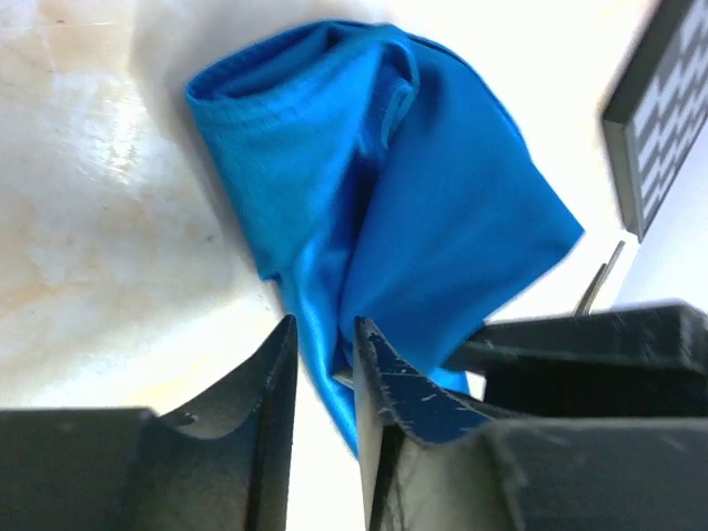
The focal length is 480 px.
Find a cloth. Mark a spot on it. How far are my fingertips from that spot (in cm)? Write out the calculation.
Where the fingertips would meet: at (326, 329), depth ≈ 14.9 cm
Cloth: at (405, 217), depth ≈ 17.0 cm
Ahead = object depth − fingertip depth = 17.0 − 14.9 = 2.1 cm
Right of the fingertips ≈ 2.8 cm
Down from the fingertips ≈ -3.7 cm
Distance = √(ahead² + right² + down²) = √(2.1² + 2.8² + (-3.7)²) = 5.1 cm
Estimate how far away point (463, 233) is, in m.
0.170
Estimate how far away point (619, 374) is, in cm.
17.0
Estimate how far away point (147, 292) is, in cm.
13.4
